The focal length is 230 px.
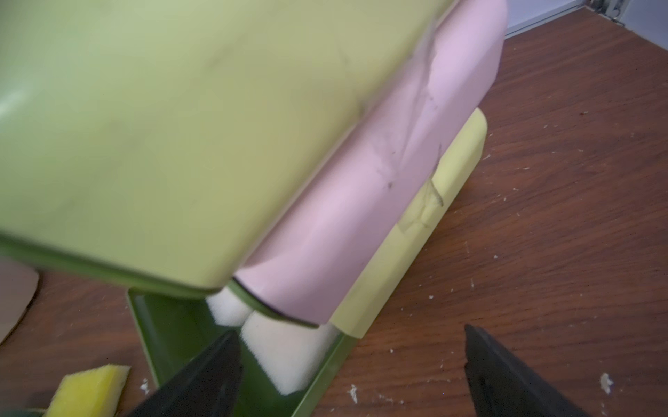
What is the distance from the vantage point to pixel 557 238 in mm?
200

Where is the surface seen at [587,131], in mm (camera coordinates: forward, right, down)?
(242, 254, -75)

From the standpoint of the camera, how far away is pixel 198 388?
67 millimetres

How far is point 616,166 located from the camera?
21.6 centimetres

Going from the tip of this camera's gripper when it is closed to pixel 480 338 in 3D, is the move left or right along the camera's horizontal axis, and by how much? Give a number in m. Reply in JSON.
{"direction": "right", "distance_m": 0.048}

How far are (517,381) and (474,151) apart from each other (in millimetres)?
171

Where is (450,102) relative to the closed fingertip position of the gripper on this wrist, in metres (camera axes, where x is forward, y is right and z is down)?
(0.026, 0.055, -0.102)

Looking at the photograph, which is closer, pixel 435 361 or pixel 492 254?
pixel 435 361

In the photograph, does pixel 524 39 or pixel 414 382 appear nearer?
pixel 414 382

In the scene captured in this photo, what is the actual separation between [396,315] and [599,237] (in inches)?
7.00

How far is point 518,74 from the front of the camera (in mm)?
313

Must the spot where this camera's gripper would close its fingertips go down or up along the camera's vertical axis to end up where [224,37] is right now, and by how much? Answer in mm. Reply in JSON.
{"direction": "up", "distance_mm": 84}

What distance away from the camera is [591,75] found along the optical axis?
0.906 feet

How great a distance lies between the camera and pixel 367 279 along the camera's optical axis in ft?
0.502

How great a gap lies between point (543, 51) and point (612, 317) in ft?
1.074

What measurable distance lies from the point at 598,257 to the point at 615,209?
4.8 centimetres

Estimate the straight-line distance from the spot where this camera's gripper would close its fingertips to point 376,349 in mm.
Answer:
124

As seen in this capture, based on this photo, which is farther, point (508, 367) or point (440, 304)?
point (440, 304)

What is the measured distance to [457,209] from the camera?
0.240 m

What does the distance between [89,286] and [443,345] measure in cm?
50.9

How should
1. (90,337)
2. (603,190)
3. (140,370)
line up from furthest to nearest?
(90,337) > (140,370) > (603,190)

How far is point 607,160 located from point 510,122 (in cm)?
9.3

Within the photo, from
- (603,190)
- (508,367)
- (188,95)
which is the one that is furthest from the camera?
(603,190)

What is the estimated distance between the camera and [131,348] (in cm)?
27.6

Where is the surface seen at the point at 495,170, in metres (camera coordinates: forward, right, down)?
(0.250, 0.163, -0.038)

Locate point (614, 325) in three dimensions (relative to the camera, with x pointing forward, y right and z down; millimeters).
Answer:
(164, 192, 77)

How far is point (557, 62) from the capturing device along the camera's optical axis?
0.303m
